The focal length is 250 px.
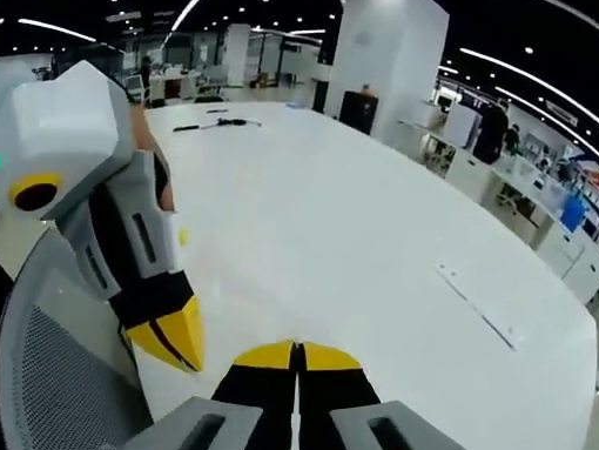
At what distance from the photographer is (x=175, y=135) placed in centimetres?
88.1

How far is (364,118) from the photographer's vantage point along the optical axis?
2477mm

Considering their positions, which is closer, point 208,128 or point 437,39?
point 208,128

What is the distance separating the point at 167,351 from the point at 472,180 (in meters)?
2.44

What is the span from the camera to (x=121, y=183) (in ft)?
0.34

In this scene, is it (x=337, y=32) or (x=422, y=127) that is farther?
(x=337, y=32)

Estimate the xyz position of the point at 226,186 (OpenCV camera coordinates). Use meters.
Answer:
(-0.190, -0.100, 0.618)

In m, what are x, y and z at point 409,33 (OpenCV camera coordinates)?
(1.231, -2.113, 1.934)

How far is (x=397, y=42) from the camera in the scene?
196.7cm

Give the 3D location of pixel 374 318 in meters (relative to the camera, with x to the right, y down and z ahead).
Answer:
(0.121, 0.153, 0.370)

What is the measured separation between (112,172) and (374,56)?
3.01 meters

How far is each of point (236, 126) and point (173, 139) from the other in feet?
1.07

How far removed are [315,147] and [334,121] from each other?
2.023 feet

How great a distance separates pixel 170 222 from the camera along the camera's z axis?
117 mm

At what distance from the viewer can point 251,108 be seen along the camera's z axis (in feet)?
4.76

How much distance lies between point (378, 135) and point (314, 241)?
247.0cm

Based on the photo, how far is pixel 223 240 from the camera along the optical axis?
1.500ft

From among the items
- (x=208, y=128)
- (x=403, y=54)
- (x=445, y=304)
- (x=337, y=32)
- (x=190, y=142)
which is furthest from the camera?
(x=337, y=32)

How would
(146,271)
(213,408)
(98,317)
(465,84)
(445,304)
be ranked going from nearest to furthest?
1. (213,408)
2. (146,271)
3. (98,317)
4. (445,304)
5. (465,84)

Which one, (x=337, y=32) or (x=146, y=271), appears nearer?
(x=146, y=271)

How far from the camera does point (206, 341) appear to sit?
0.29m

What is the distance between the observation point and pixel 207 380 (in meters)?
0.25

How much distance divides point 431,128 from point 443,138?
244 millimetres
